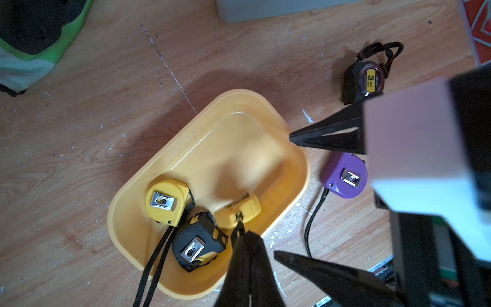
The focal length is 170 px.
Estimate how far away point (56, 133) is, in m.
0.244
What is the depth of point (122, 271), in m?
0.263
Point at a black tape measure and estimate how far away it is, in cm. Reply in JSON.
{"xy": [365, 76], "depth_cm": 27.3}
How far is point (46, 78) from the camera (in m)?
0.240
